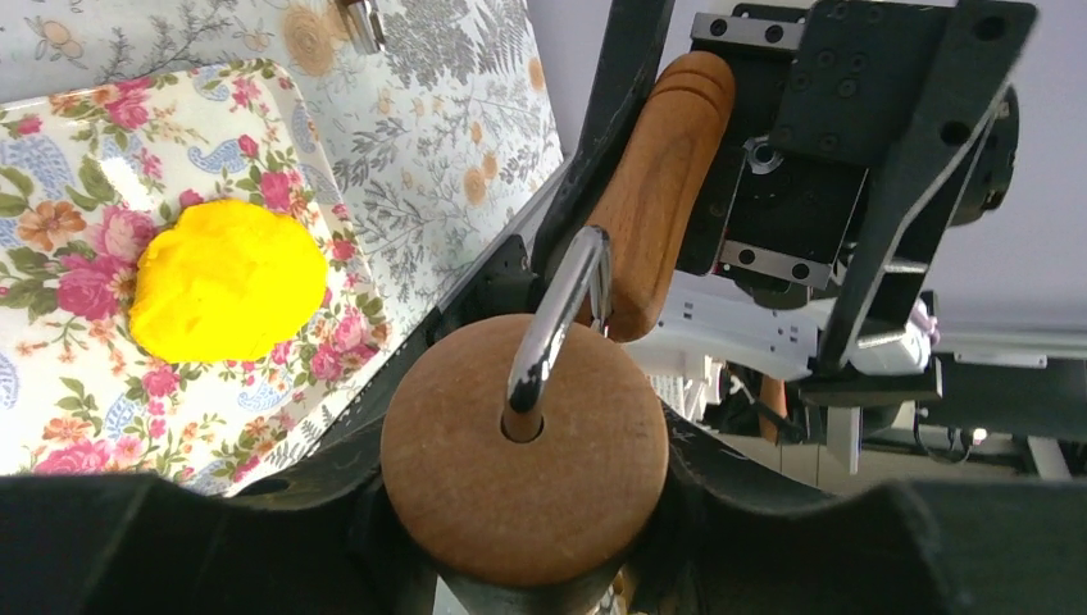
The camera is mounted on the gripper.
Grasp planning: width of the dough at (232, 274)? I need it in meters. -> 0.11
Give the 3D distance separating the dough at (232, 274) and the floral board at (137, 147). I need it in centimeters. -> 8
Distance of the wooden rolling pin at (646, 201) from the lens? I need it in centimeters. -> 17
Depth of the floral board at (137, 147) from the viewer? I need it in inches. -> 11
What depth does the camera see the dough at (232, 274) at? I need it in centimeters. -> 32
